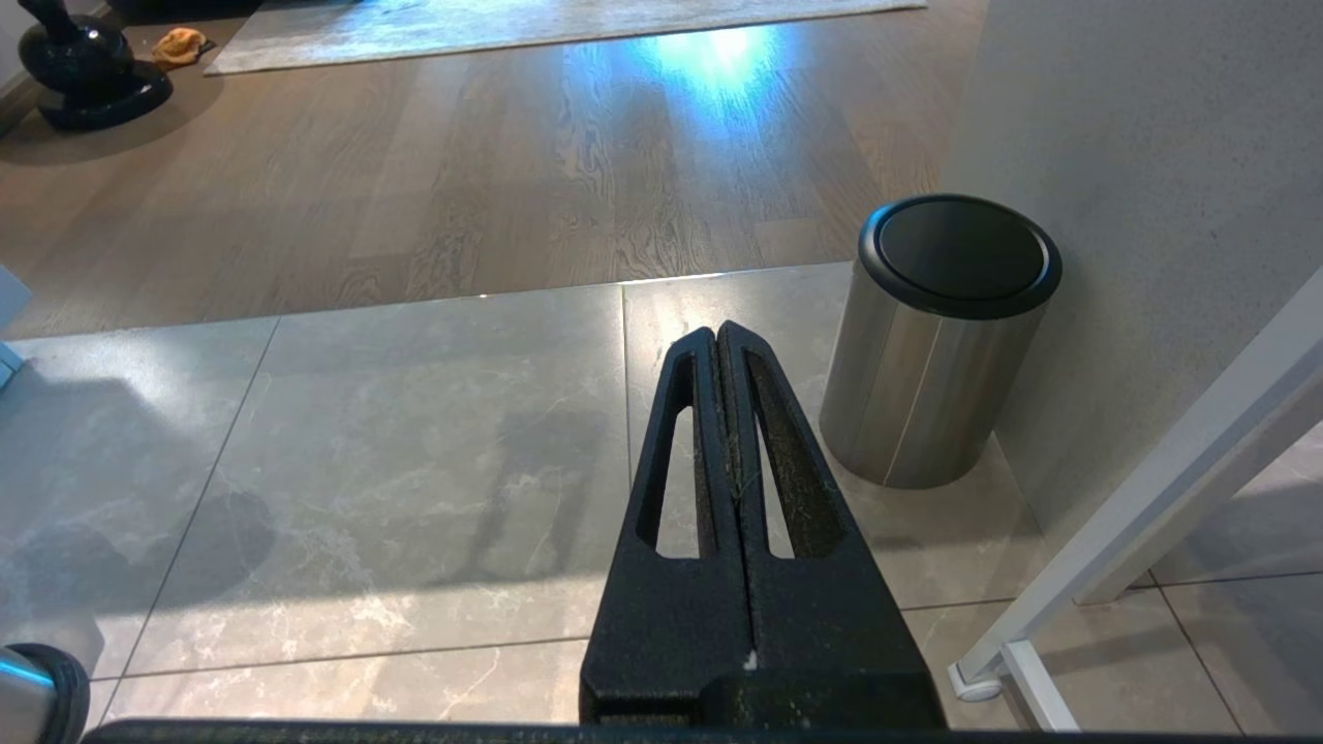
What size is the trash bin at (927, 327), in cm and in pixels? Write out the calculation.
True size ~ 36.2 cm
Endpoints: (860, 476), (986, 200)
Apparent size = sqrt((986 - 860)**2 + (476 - 200)**2) = 303 px
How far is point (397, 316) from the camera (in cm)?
110.9
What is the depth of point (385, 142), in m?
1.483
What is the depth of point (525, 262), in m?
1.181
